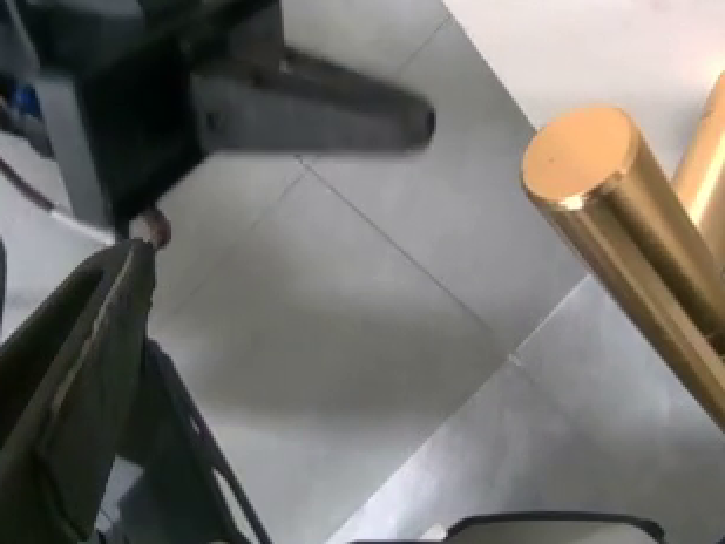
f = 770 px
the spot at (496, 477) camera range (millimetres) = 880
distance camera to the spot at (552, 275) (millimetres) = 833
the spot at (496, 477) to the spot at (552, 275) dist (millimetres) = 246
